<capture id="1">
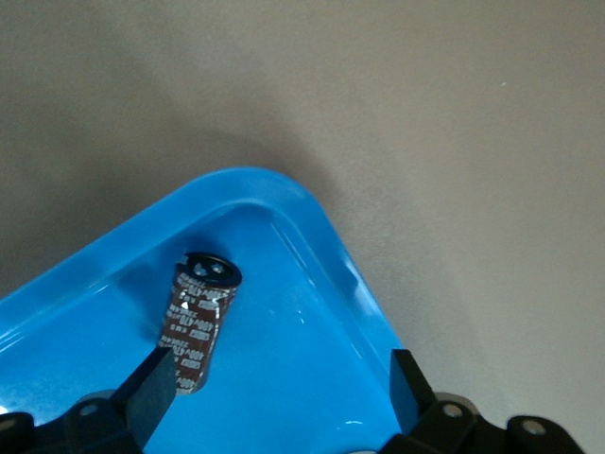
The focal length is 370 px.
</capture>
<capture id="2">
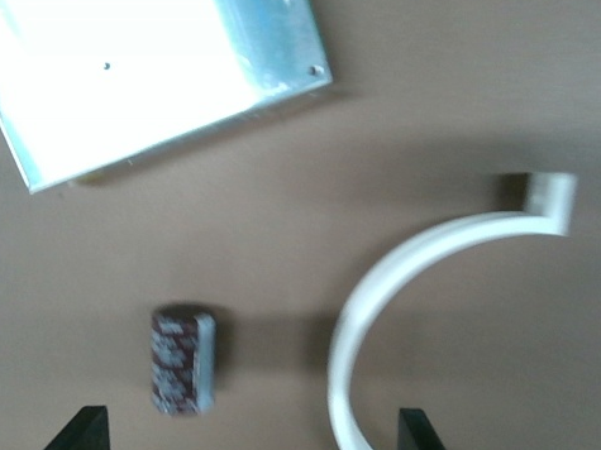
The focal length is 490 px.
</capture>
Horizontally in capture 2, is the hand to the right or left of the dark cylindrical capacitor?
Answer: Right.
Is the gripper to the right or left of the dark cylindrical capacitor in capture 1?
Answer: Right.
